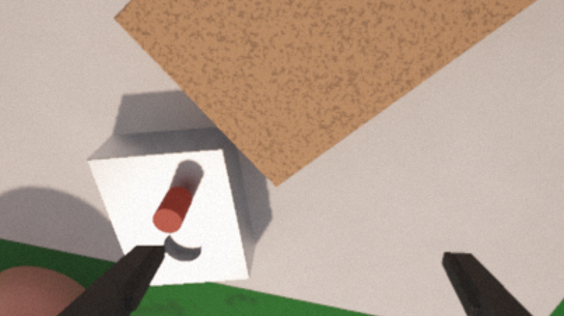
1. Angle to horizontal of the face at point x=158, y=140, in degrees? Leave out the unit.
90
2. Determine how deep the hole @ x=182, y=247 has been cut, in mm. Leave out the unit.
7
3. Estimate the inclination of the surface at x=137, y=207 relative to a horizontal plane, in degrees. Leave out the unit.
0
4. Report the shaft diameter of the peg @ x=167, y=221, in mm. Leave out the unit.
13
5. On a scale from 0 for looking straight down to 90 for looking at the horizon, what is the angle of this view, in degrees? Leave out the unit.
26
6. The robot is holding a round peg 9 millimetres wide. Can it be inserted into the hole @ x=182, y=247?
Yes.
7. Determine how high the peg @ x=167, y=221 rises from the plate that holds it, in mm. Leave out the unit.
19
